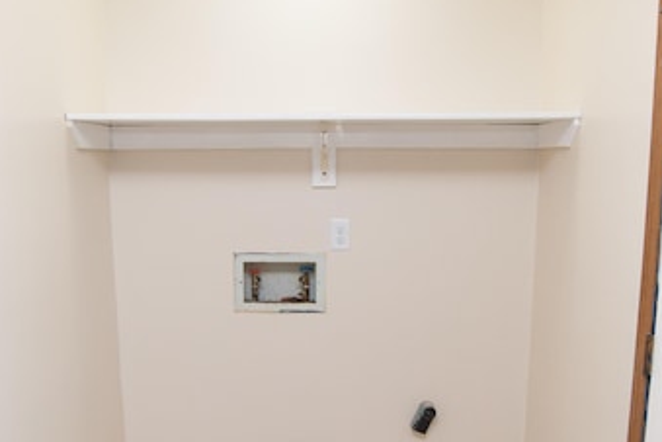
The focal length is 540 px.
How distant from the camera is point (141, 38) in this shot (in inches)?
82.5

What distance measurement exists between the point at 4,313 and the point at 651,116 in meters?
1.69

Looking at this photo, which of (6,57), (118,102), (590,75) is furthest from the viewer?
(118,102)

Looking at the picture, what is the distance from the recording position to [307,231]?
2151 millimetres

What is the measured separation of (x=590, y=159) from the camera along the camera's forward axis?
5.68ft

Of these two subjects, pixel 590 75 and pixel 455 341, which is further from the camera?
pixel 455 341

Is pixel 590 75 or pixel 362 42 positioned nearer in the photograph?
pixel 590 75

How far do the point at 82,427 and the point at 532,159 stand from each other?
6.29ft

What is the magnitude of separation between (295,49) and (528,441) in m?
1.82

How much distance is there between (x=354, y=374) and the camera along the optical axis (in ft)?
7.28

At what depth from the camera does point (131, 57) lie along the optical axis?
210cm

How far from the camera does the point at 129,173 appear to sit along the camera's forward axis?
2108mm

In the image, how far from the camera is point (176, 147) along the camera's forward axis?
2084 mm

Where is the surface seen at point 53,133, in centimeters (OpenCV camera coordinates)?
(-86, -26, 165)

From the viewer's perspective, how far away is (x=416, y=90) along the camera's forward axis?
216 cm

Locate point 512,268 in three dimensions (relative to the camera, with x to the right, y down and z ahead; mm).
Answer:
(717, 197, 2196)

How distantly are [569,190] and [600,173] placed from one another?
0.75ft

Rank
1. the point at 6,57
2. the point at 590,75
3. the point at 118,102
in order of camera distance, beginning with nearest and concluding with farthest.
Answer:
the point at 6,57 < the point at 590,75 < the point at 118,102

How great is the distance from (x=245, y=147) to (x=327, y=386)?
1.02 m

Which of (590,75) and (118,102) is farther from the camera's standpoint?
(118,102)

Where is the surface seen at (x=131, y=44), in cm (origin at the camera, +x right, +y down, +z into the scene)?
(-77, -67, 210)

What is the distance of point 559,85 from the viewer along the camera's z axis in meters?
1.99

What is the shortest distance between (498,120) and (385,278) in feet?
2.41
